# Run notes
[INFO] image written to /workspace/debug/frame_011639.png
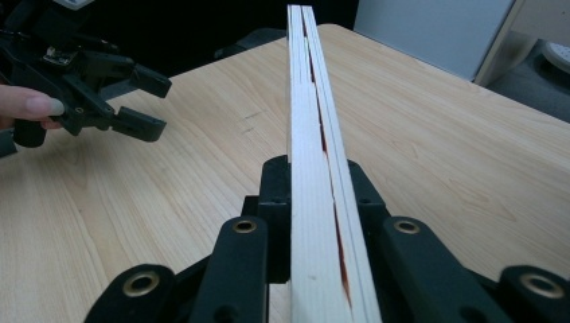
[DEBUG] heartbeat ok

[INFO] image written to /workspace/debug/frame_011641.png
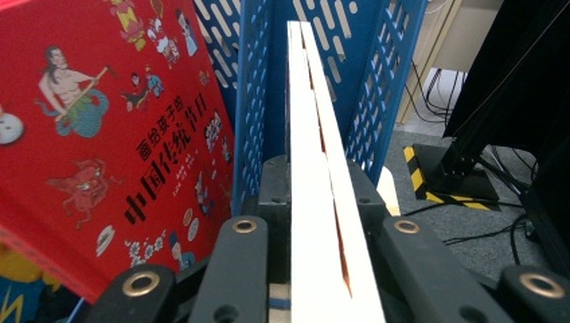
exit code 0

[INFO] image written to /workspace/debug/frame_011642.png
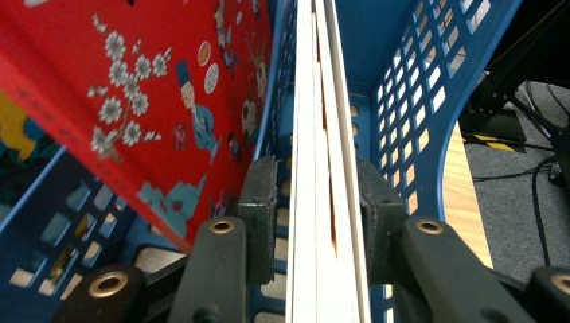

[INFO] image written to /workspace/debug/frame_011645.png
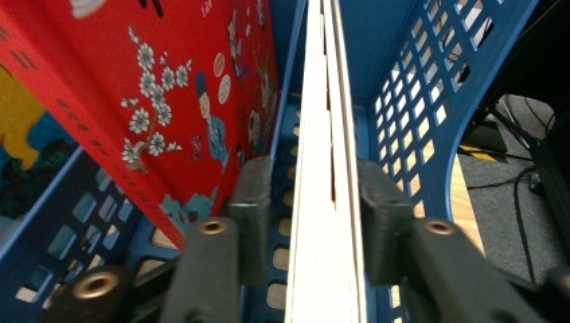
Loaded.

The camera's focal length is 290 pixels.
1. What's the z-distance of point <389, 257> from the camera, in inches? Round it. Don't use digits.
Three inches
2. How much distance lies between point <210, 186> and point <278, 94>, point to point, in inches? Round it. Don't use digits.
Six inches
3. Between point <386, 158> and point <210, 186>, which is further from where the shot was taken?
Point <386, 158>
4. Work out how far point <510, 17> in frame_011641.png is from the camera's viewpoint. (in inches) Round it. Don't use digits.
Thirty-six inches
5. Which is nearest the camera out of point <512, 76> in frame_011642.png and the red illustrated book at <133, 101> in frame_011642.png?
The red illustrated book at <133, 101> in frame_011642.png
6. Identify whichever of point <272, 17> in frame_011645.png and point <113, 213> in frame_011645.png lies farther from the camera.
Point <272, 17> in frame_011645.png
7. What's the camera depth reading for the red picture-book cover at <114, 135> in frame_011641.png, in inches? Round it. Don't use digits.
Five inches
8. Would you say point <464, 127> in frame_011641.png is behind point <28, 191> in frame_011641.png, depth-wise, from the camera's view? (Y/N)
Y
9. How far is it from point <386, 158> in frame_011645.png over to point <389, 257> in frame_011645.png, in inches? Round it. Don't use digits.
Six inches
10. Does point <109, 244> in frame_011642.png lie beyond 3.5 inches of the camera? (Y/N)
Y
